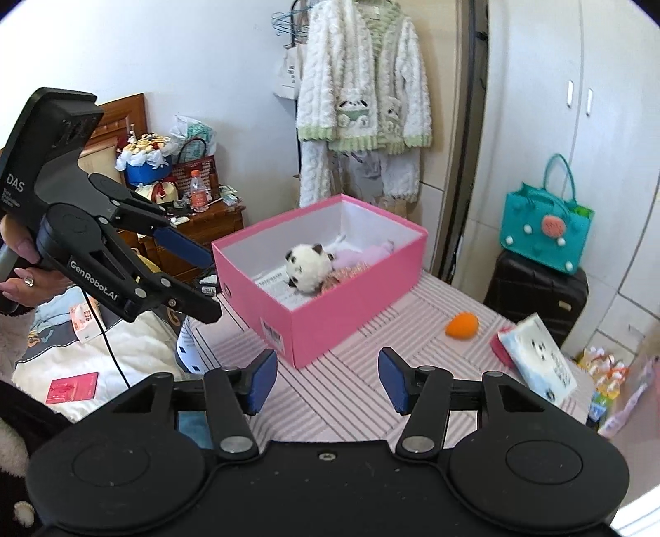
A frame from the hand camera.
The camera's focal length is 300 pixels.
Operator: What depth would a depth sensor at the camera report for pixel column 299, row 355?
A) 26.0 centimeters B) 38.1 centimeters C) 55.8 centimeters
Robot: B) 38.1 centimeters
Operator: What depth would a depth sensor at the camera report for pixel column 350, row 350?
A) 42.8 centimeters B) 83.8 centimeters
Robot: A) 42.8 centimeters
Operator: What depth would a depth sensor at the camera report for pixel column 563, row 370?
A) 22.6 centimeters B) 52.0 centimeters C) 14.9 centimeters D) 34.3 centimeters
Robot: D) 34.3 centimeters
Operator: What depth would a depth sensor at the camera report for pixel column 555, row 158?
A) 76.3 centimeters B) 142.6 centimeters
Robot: A) 76.3 centimeters
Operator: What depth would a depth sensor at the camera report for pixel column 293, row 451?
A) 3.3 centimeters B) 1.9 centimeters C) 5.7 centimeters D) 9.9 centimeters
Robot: C) 5.7 centimeters
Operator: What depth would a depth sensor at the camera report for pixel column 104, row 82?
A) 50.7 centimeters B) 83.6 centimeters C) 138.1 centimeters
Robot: B) 83.6 centimeters
